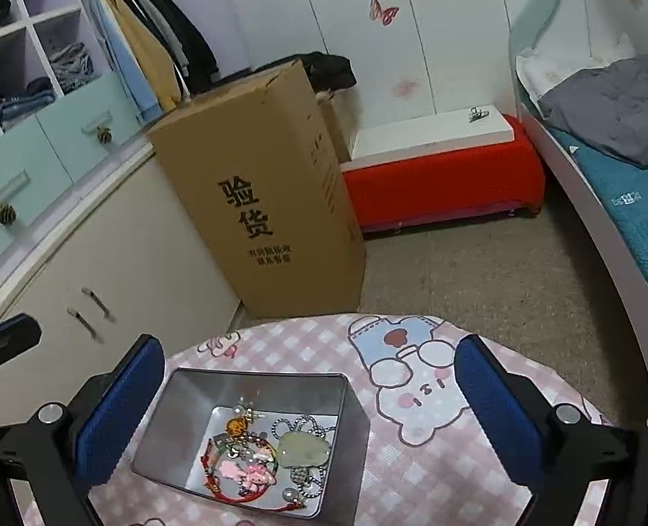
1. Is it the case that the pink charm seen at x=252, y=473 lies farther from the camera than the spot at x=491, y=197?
no
